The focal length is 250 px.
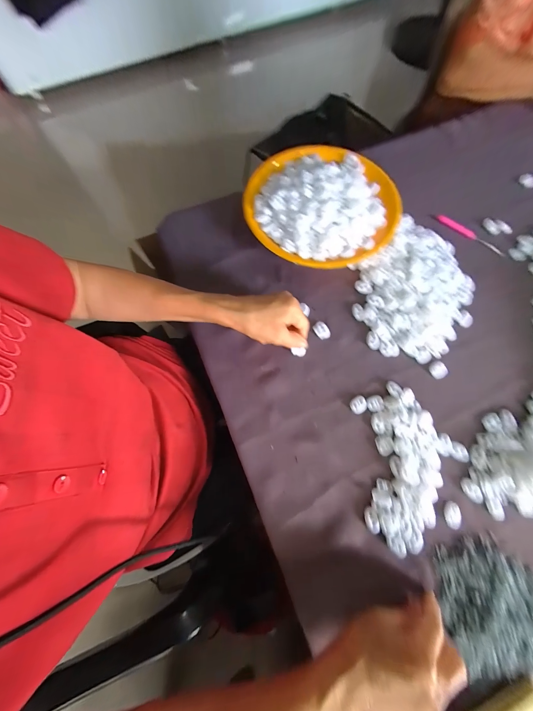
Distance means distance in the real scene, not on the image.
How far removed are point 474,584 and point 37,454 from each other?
1.457ft

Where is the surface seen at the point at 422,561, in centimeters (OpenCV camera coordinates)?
(18.0, 23.8, 28.1)

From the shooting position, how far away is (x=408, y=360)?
0.356 meters

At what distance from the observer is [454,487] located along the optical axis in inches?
11.81

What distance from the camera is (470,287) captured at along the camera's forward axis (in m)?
0.388

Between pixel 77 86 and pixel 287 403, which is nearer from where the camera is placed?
pixel 287 403

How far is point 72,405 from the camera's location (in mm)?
213

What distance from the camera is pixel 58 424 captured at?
20.1cm

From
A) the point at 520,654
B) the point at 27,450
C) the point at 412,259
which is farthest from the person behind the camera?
the point at 412,259

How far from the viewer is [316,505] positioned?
30.1 cm

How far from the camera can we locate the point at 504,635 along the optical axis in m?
0.245

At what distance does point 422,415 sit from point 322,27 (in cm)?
260.3

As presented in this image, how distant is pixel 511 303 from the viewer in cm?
38.2

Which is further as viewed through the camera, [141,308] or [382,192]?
[382,192]

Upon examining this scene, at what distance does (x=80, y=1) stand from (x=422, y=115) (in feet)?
5.478

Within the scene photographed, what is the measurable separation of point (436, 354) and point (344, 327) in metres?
0.133

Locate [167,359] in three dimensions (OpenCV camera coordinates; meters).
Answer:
(-0.155, 0.007, 0.391)

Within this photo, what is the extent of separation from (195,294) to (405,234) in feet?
1.178

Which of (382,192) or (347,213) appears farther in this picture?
(382,192)

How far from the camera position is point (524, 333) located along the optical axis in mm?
367

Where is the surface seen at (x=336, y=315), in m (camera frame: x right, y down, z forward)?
(0.106, -0.061, 0.379)

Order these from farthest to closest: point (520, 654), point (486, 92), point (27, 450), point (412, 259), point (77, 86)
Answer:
point (77, 86)
point (486, 92)
point (412, 259)
point (520, 654)
point (27, 450)

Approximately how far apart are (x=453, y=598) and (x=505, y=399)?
0.250 metres
